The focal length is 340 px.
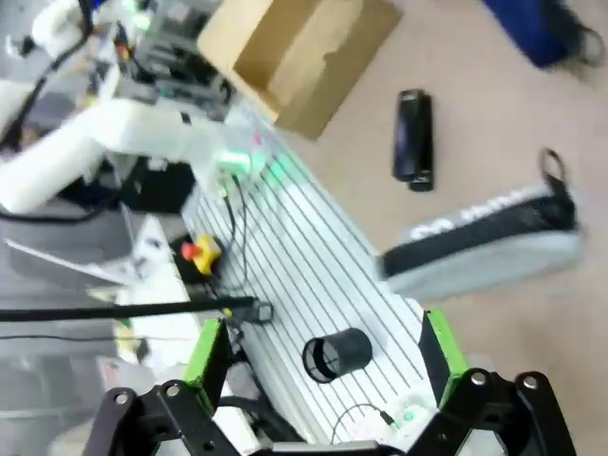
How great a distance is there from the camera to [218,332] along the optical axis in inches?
5.24

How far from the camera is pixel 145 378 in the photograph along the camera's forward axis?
3.116 ft

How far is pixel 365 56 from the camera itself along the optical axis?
1.433 feet

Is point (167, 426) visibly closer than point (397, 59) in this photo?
Yes

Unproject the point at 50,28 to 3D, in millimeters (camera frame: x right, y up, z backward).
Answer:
(-601, 495, -549)

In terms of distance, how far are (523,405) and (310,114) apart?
453 mm

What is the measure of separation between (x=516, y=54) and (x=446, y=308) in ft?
1.011

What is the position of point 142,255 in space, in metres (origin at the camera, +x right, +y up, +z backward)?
(-0.509, -0.060, -1.012)

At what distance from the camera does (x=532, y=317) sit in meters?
0.296

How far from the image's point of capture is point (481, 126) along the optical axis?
13.48 inches

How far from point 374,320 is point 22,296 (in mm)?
2950

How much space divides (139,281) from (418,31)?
3.356ft

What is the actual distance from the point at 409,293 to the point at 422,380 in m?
0.266

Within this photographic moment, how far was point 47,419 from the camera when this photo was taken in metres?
1.593

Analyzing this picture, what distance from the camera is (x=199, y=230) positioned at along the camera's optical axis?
3.249ft

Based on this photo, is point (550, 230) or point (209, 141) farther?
point (209, 141)

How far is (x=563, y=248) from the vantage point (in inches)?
8.72

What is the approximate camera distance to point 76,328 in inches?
88.18

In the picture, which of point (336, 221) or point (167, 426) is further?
point (336, 221)

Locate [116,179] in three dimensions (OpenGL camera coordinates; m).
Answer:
(-1.646, 0.502, -2.718)

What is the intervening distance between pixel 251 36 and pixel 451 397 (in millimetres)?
584

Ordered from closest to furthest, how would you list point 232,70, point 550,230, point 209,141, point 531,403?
point 531,403
point 550,230
point 232,70
point 209,141

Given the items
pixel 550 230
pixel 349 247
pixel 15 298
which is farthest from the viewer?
pixel 15 298
